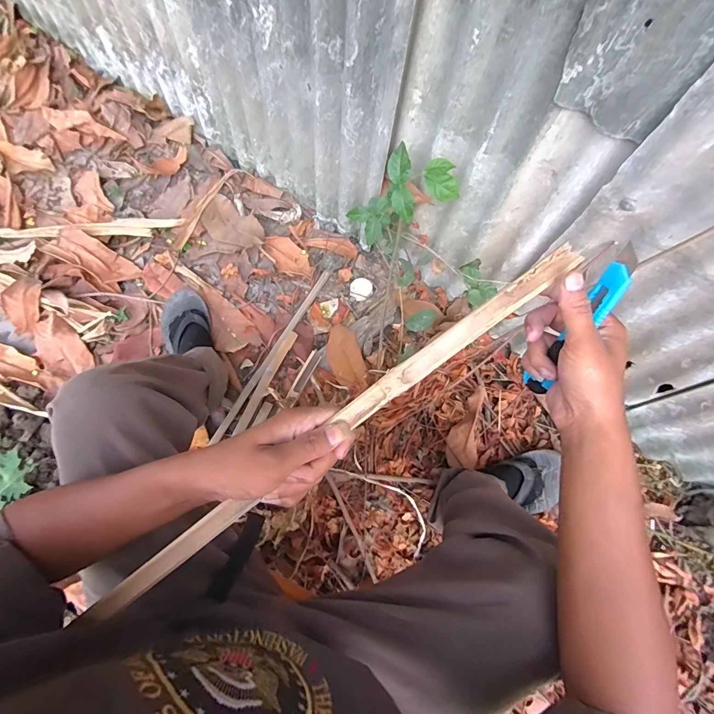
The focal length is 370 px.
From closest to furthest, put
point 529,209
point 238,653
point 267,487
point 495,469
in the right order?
point 267,487
point 238,653
point 529,209
point 495,469

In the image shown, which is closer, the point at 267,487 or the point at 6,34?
the point at 267,487

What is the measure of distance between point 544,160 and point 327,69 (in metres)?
0.406

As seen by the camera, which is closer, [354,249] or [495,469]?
[495,469]

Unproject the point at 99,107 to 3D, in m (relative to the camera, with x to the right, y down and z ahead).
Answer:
(-0.773, -0.748, 1.103)

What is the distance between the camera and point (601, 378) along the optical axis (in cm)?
28.3

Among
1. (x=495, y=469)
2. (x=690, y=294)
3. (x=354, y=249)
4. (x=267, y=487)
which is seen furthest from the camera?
(x=354, y=249)

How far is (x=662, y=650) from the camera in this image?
267 millimetres

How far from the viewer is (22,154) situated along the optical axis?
3.477 feet

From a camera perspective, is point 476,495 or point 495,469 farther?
point 495,469

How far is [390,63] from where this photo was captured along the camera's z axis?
55.8cm

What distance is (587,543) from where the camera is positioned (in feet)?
0.973

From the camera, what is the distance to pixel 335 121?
736mm

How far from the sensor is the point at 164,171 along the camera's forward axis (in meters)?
1.049

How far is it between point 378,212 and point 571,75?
1.187 feet

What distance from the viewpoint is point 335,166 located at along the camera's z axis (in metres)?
0.830

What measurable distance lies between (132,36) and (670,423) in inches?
62.61

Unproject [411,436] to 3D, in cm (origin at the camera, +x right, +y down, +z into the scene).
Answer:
(12.5, 18.3, 84.4)

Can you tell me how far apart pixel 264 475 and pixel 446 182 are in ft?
1.911

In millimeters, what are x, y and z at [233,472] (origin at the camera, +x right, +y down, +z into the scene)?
(-90, 84, 268)

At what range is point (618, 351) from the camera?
29.2 centimetres

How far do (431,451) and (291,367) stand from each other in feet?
1.241

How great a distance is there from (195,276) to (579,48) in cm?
87.2
